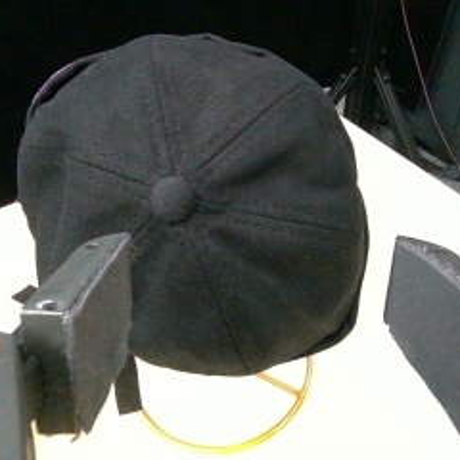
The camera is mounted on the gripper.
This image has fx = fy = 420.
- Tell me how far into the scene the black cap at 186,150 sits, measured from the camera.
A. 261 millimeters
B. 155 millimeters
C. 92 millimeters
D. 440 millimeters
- B
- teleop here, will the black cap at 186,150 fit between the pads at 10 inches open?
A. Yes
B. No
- A
